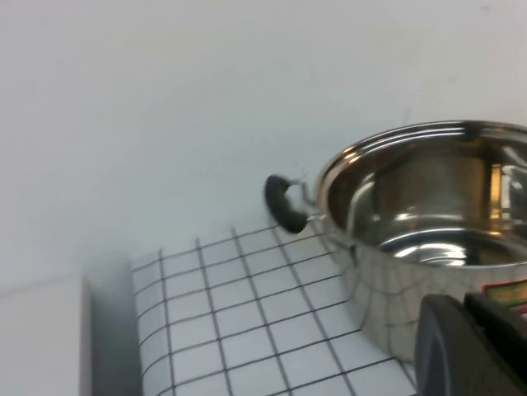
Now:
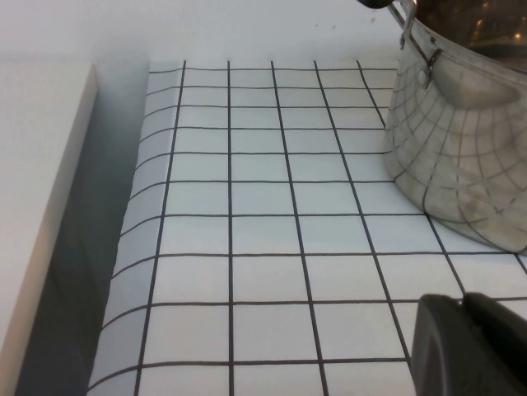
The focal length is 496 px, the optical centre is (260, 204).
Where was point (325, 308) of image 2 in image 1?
out of view
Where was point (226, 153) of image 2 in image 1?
[216, 340]
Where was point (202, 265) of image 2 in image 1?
out of view
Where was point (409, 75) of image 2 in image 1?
[343, 255]
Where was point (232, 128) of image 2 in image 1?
[216, 311]
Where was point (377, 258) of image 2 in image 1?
out of view
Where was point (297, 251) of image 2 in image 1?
out of view
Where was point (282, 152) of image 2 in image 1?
[263, 324]
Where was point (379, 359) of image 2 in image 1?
out of view
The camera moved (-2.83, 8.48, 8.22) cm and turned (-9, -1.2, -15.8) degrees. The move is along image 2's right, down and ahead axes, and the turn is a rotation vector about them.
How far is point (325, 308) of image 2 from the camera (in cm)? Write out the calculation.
In image 1: out of view, so can't triangulate
Depth by eye ≈ 30.7 cm
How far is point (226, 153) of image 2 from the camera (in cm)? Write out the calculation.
In image 1: (216, 340)
Lens distortion: small
Corrected for the turn = (216, 340) rotated by (9, 1.2, 15.8) degrees = (204, 245)
Parallax in y = 245 − 153 = 92 px
Pixels from centre = 245 − 204 = 41 px
Depth = (focal length × move down − pixels from centre × move ahead) / parallax = (496 × 8.48 − 41 × 8.22) / 92 = (4206.08 − 337.02) / 92 = 3869.06 / 92 = 42.1 cm
